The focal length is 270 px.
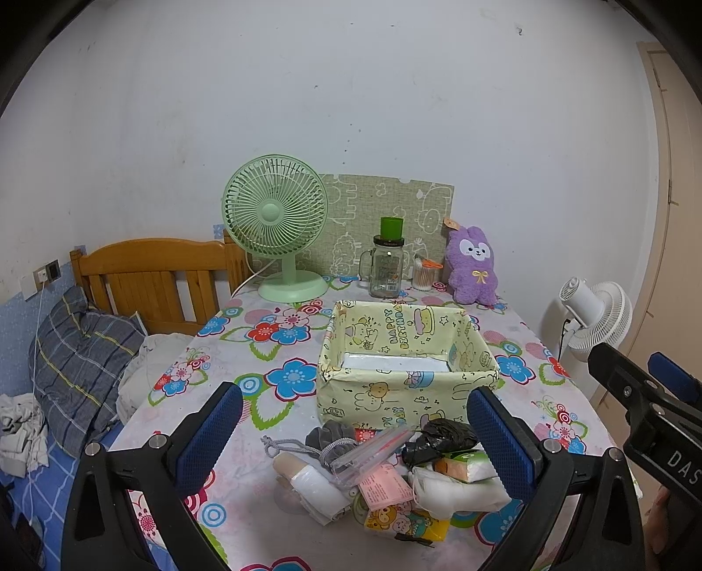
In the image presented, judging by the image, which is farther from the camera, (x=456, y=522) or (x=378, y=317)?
(x=378, y=317)

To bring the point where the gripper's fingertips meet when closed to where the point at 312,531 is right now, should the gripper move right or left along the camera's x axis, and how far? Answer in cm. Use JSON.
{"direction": "left", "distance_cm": 3.7}

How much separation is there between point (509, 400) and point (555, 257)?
2.173 ft

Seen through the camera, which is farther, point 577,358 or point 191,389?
point 577,358

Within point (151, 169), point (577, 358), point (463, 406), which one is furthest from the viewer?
point (577, 358)

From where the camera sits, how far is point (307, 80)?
1.695 ft

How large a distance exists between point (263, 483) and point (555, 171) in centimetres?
101.2

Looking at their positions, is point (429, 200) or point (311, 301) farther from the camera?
point (429, 200)

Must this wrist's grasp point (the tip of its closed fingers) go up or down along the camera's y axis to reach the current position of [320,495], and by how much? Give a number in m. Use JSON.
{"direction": "down", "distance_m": 0.139}

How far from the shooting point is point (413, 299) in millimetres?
639

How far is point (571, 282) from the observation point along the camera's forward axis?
25.07 inches

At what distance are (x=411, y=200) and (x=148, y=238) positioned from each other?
2.792 ft

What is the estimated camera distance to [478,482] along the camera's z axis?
0.593 ft

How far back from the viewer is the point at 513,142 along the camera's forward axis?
22.37 inches

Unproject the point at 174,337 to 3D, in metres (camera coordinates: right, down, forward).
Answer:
(-0.451, 0.077, 0.569)

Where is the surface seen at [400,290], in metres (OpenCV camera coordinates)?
(0.112, -0.041, 0.644)

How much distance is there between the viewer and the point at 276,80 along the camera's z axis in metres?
0.512

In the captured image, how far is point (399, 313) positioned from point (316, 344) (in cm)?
16.0

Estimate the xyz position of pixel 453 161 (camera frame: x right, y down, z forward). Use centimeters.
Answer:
(26.7, -39.0, 61.6)

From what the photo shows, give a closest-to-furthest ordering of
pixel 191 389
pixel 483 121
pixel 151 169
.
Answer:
1. pixel 191 389
2. pixel 483 121
3. pixel 151 169

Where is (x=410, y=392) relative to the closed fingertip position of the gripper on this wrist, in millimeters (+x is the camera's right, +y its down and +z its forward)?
(58, 52, 132)

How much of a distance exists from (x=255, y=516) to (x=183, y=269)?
0.762 m

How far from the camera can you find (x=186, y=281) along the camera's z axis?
75.8 centimetres

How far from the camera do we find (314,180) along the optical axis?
1.535 feet

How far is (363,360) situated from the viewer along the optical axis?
40.6 centimetres

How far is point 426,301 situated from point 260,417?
18.09 inches

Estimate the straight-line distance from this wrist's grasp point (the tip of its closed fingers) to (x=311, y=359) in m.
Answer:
0.305
